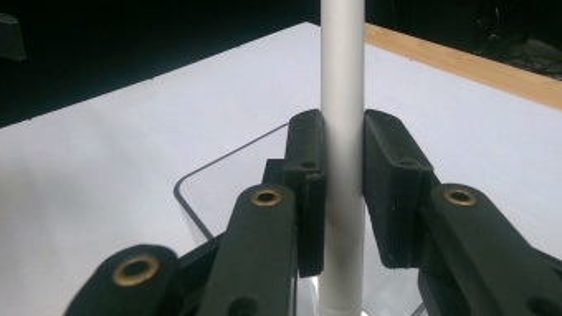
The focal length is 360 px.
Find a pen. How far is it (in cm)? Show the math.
Pixel: (342, 85)
Endpoints: (322, 117), (362, 117)
Apparent span = 362 - 322 = 40 px
Real span: about 1.0 cm
Depth = focal length * real span / apparent span = 360 * 1.0 / 40 = 9.0 cm
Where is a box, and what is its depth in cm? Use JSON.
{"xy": [202, 184], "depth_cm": 14.1}
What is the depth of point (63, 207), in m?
0.270
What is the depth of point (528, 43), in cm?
182.7
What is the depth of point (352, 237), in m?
0.097
